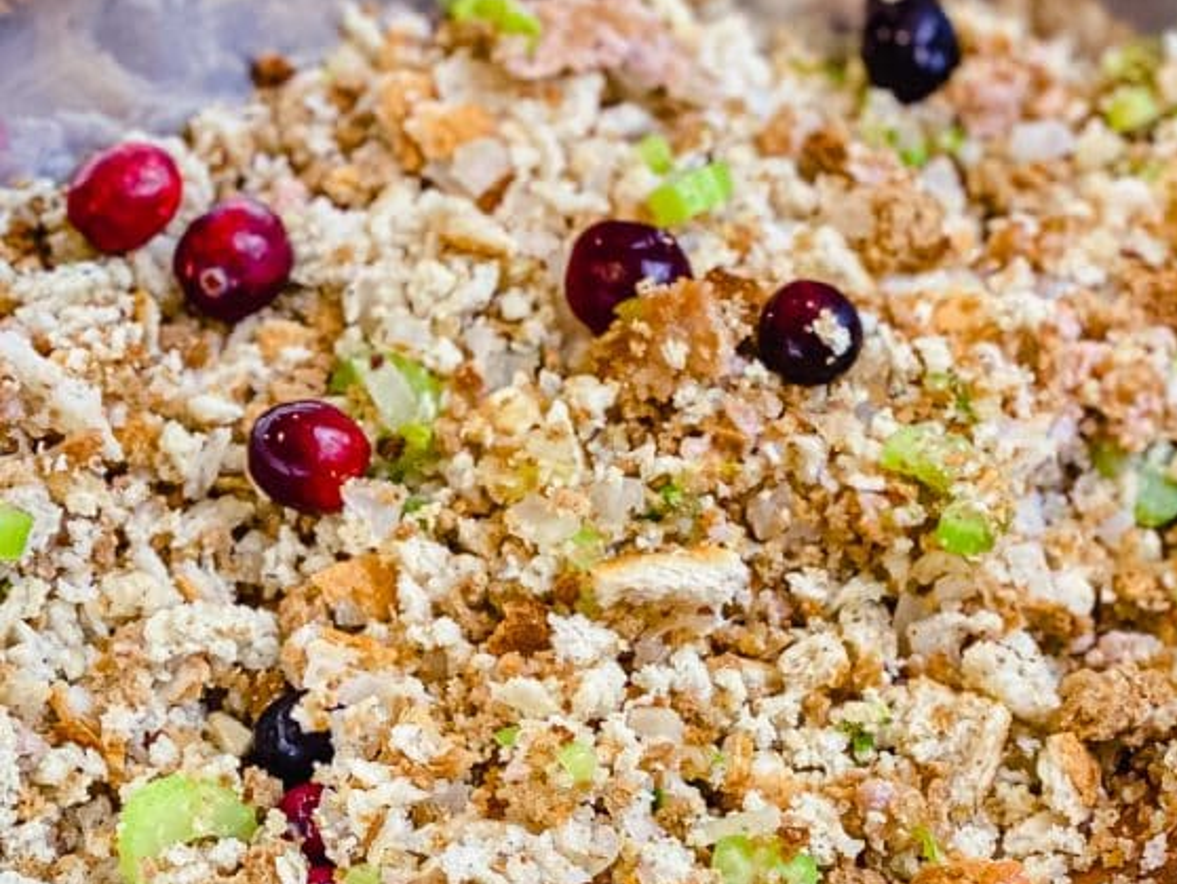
How far back from the lens is the diced celery at (176, 823) in mm? Leave out the unit.
420
